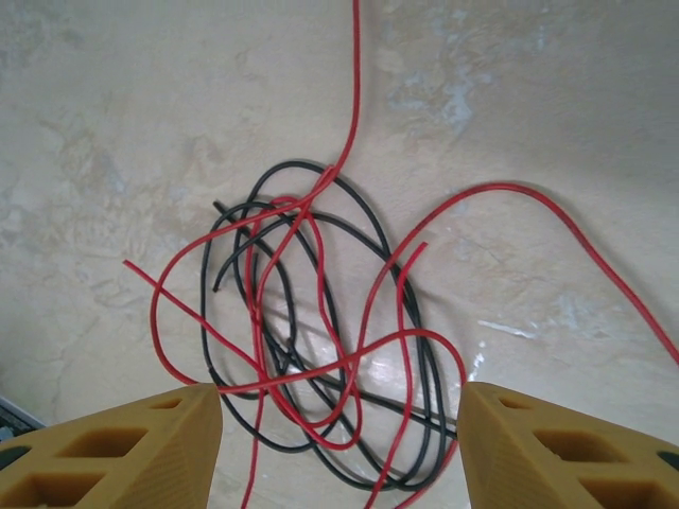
Checking: how far is the point at (521, 155) from my camera right now?
(a) 0.10 m
(b) 0.02 m
(c) 0.19 m
(d) 0.05 m
=> c
Estimate the distance from the camera to the point at (526, 349).
(a) 0.20 m
(b) 0.10 m
=> a
What depth does the camera see the point at (221, 246) at?
(a) 0.26 m
(b) 0.13 m
=> a
Now find how far the point at (263, 105) is from the point at (416, 384).
(a) 0.61 m
(b) 0.09 m
(c) 0.32 m
(d) 0.17 m
=> d
Could you check if the point at (327, 397) is closer to the camera than 0.1 m?
(a) No
(b) Yes
=> a
Which lies at a shorter distance from the camera: the point at (568, 36) or the point at (416, 384)?
(a) the point at (416, 384)
(b) the point at (568, 36)
=> b
does the point at (263, 105) sit further than 0.31 m away from the lens
(a) Yes
(b) No
=> b
How much is the distance from the point at (526, 349) to the point at (221, 246)?
(a) 0.38 m
(b) 0.18 m
=> b
